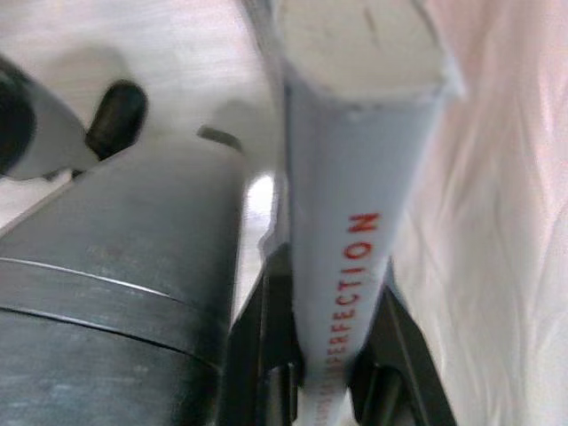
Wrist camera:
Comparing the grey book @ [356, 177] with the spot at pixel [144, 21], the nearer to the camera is the grey book @ [356, 177].
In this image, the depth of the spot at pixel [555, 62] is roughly 23.9 cm.
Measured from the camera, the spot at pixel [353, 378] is 7.3 cm away.
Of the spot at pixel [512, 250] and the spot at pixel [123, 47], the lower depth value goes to the spot at pixel [512, 250].
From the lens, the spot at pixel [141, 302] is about 9.8 cm away.
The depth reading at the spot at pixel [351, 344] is 6.5 cm.
